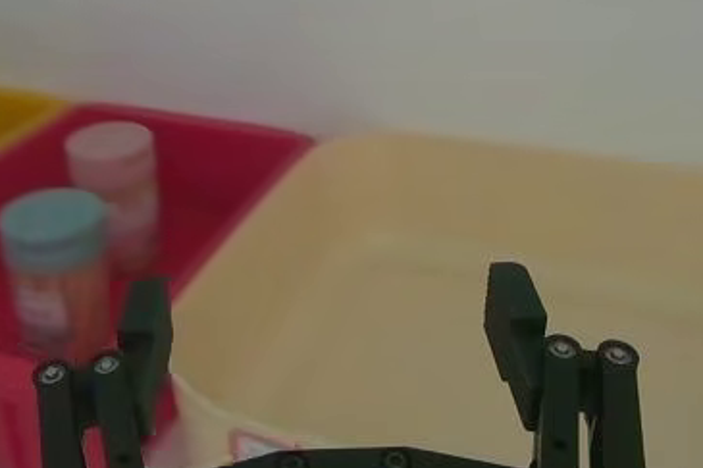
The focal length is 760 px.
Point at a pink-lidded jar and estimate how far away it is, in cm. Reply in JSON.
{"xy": [112, 164], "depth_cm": 41.7}
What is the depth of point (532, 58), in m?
0.42
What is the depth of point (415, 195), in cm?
46.1
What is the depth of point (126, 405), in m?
0.14
